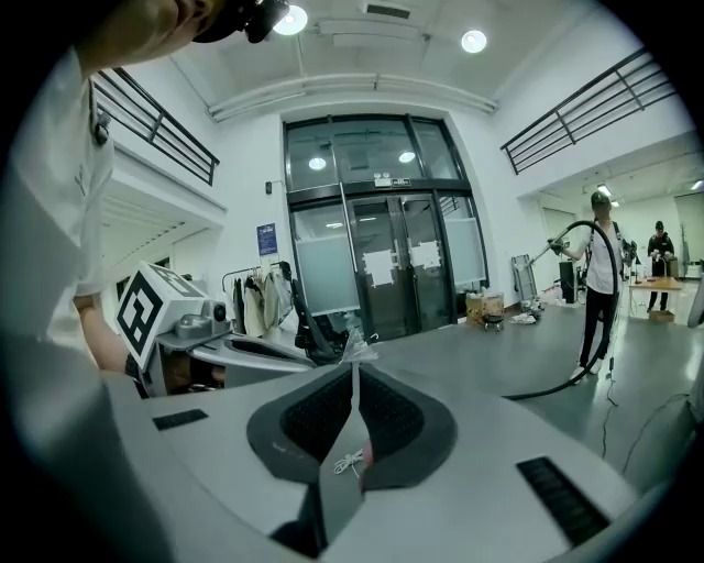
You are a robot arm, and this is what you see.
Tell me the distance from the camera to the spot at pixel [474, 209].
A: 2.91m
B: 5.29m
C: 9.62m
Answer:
A
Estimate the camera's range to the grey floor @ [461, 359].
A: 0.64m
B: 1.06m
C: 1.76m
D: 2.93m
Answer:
C
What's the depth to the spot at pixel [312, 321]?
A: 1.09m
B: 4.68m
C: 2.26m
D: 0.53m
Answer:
C
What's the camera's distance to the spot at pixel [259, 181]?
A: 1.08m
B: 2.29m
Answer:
B
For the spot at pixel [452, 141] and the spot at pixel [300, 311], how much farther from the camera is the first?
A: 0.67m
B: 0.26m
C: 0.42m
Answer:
A
